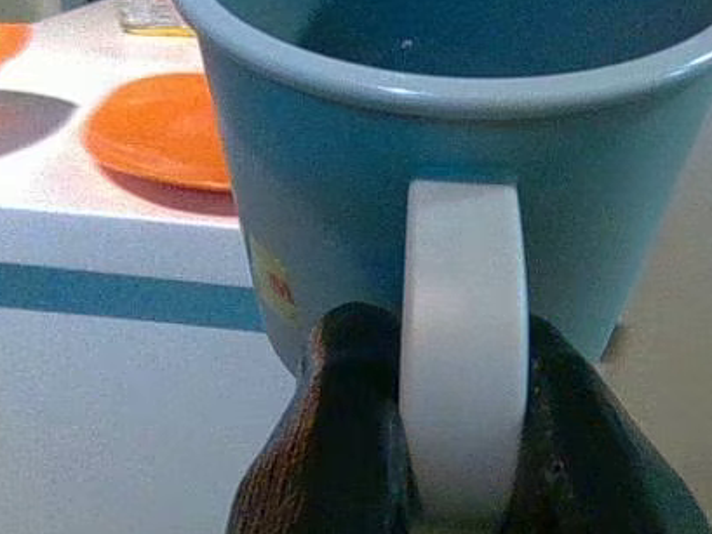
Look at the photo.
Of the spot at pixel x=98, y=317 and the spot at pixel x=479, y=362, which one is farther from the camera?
The spot at pixel x=98, y=317
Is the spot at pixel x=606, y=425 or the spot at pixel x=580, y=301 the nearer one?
The spot at pixel x=606, y=425
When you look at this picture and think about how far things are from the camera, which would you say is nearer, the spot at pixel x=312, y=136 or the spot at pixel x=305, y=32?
The spot at pixel x=312, y=136
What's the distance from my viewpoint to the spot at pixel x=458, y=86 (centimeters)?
About 7.6 centimeters
